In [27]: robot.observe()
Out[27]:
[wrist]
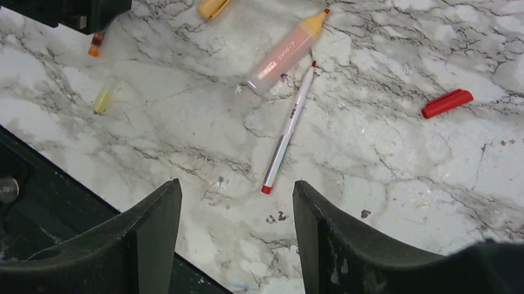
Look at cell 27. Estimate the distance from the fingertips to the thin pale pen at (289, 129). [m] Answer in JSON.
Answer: {"estimate_m": 0.184}
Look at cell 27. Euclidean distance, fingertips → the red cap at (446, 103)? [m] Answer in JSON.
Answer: {"estimate_m": 0.245}
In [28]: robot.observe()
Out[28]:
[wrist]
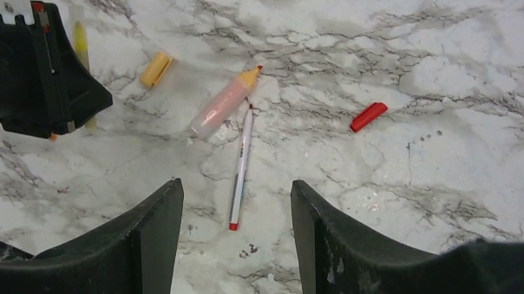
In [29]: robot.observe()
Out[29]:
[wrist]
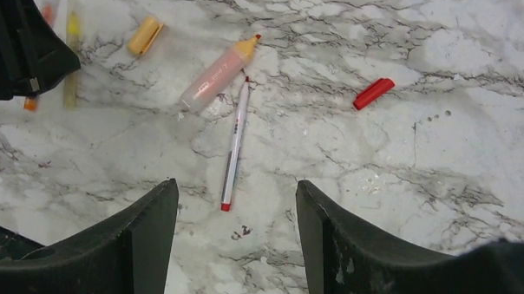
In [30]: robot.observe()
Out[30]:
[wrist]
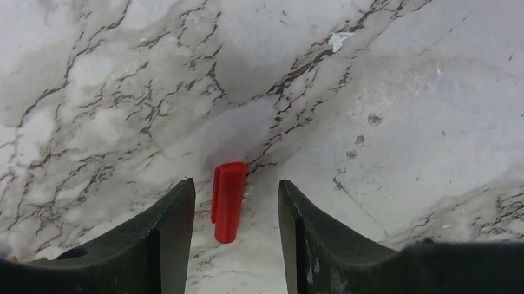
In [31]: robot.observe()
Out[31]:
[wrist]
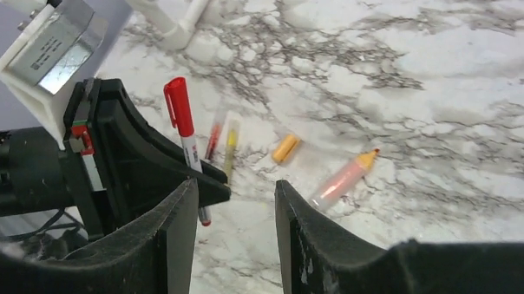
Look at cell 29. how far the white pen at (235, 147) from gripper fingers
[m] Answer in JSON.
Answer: {"estimate_m": 0.190}
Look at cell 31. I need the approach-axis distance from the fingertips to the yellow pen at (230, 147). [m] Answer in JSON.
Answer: {"estimate_m": 0.236}
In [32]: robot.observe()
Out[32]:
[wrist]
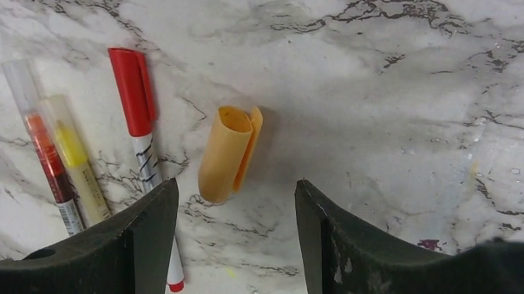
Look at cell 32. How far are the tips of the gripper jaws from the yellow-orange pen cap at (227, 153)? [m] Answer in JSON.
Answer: {"estimate_m": 0.018}
